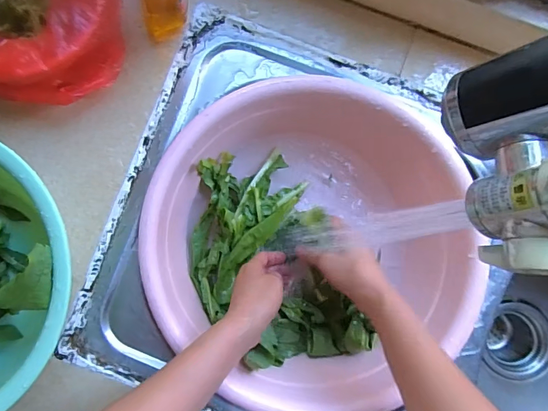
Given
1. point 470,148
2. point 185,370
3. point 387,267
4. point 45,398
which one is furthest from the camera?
point 387,267

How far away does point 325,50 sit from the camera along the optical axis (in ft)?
1.493

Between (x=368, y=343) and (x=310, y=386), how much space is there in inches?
3.27

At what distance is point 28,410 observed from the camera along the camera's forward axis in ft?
1.215

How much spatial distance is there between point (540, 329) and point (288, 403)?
0.424 metres

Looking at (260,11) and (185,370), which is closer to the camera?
(185,370)

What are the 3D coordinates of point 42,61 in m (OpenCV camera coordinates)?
(-0.218, -0.135, 0.327)

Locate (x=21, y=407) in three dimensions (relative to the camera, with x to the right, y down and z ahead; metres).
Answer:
(-0.262, 0.210, 0.369)

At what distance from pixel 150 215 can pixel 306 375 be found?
0.840ft

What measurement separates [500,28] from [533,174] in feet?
0.956

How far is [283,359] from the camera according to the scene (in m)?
0.486

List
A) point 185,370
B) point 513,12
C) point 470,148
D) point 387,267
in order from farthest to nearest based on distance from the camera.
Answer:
point 387,267
point 513,12
point 185,370
point 470,148

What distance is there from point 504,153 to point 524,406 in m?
0.530

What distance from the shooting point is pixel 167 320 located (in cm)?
39.5

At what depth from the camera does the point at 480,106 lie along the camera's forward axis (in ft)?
0.843

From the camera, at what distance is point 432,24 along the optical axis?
1.527 ft

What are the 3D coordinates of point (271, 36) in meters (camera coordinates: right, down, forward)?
(-0.007, -0.194, 0.444)

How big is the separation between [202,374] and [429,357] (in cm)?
19.3

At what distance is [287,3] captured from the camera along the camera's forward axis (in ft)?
1.481

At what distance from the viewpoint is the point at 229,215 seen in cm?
47.6

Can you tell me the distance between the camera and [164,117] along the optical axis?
420 mm

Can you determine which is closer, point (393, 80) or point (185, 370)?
point (185, 370)
